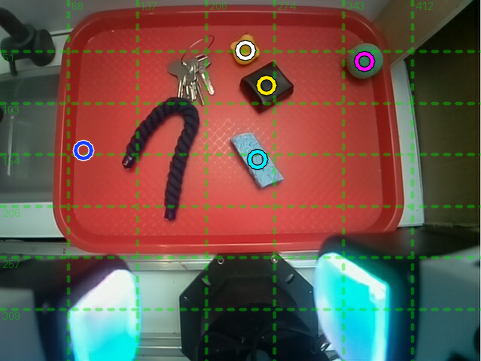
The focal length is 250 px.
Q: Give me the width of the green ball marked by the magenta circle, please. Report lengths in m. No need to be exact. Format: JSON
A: {"estimate_m": 0.04}
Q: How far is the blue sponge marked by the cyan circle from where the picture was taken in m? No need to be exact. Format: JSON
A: {"estimate_m": 0.28}
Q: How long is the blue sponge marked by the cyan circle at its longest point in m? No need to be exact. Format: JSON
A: {"estimate_m": 0.07}
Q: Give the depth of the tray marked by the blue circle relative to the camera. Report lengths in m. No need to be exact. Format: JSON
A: {"estimate_m": 0.30}
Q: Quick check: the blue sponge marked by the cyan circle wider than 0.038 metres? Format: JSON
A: {"estimate": false}
